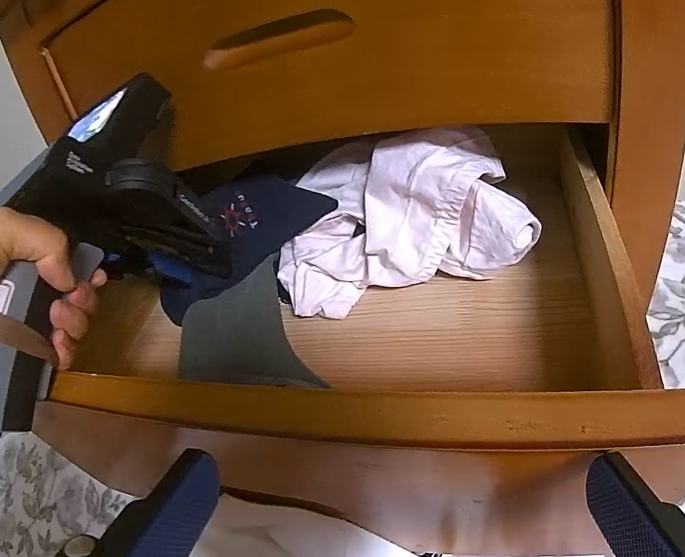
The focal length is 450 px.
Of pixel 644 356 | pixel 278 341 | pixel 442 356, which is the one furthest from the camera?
pixel 278 341

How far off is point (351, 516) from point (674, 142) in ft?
0.882

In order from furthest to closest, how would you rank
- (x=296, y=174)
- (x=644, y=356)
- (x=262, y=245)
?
(x=296, y=174)
(x=262, y=245)
(x=644, y=356)

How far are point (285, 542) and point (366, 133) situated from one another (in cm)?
23.8

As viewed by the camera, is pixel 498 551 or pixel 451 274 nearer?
pixel 498 551

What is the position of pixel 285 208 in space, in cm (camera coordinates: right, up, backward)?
(-4.3, 5.3, -32.9)

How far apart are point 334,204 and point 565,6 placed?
8.00 inches

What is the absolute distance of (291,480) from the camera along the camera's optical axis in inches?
6.19

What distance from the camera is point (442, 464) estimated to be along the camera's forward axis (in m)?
0.119

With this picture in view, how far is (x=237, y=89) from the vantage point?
10.37 inches

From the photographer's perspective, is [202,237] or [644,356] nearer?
[644,356]

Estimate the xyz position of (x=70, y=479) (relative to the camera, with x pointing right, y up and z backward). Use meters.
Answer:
(-0.376, -0.252, -0.467)

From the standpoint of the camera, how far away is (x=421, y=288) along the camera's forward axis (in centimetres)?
29.6

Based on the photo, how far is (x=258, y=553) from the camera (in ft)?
0.633

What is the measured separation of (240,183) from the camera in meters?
0.363

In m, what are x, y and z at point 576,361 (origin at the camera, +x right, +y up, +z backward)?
(0.131, -0.045, -0.222)

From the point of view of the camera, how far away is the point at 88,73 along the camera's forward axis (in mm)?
270

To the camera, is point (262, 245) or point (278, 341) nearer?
point (278, 341)

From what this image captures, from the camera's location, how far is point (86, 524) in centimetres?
41.1

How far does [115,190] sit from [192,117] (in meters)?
0.111

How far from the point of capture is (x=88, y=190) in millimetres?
184

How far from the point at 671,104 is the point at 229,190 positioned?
329mm
